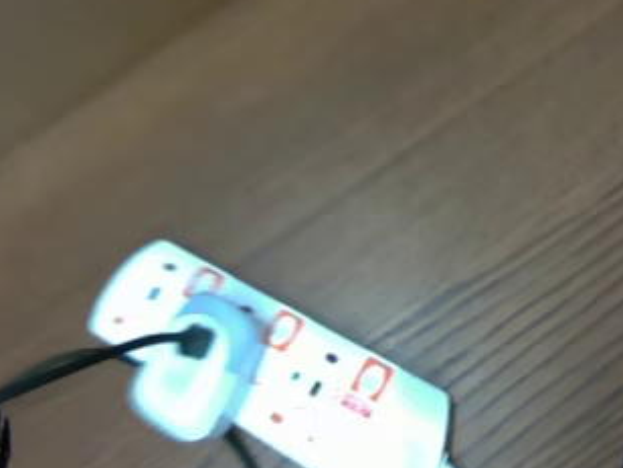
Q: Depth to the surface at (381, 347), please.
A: ~36cm.
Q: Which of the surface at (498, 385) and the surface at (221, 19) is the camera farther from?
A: The surface at (221, 19).
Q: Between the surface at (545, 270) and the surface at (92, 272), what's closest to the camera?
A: The surface at (545, 270).
